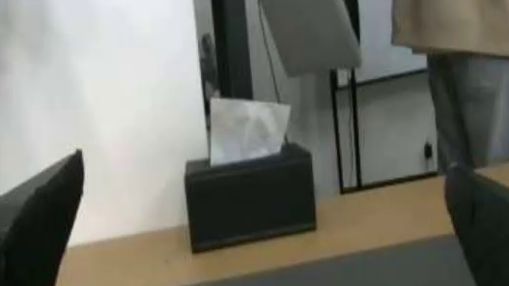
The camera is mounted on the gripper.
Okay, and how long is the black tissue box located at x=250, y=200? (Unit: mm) 195mm
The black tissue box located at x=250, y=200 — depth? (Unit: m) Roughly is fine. 0.72m
